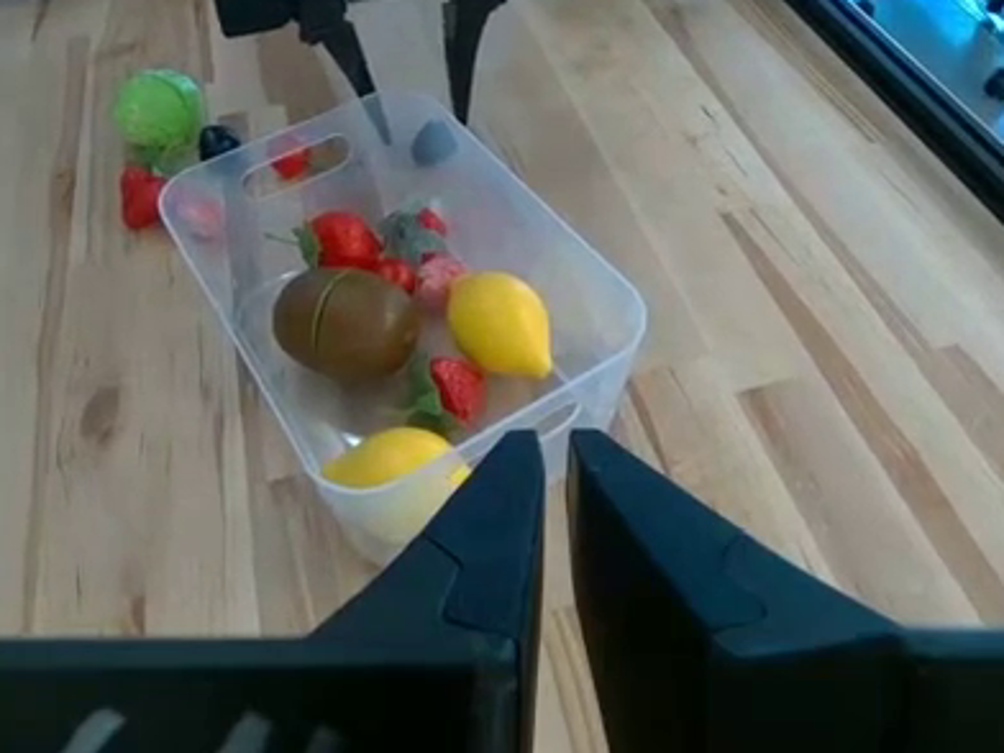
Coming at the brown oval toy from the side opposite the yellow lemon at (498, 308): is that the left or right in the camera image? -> Left
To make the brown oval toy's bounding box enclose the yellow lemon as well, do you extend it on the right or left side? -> Right
